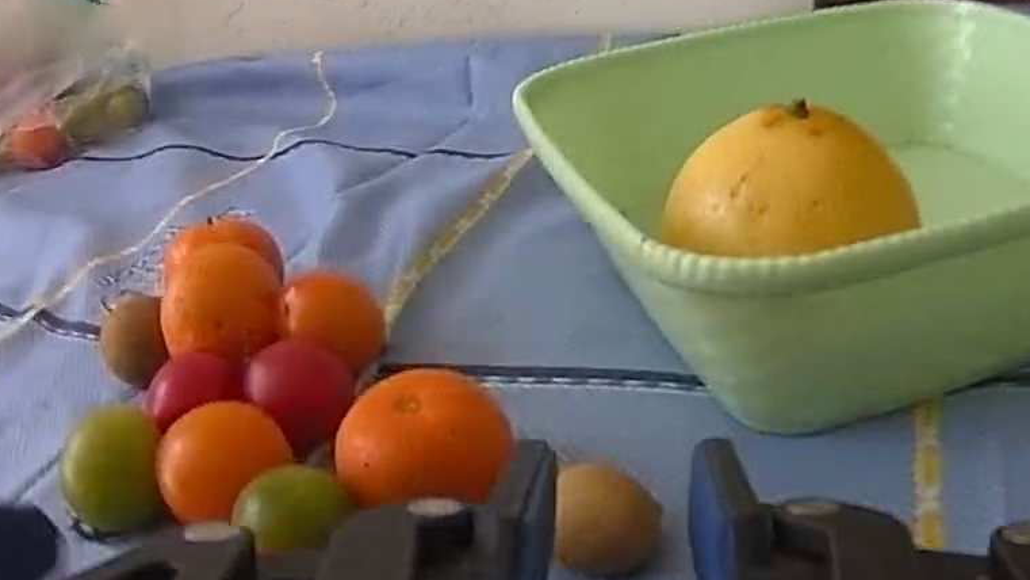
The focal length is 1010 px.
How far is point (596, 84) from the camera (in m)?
0.336
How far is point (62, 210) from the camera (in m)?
0.437
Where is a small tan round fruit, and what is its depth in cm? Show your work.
Location: (607, 514)
Edge pixels: (608, 465), (608, 576)
Size in pixels = 576 - 465 = 111 px
Actual size ≈ 2.2 cm
Depth = focal length × actual size / size in pixels = 1010 × 2.2 / 111 = 20.0 cm
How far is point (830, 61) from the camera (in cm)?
35.6
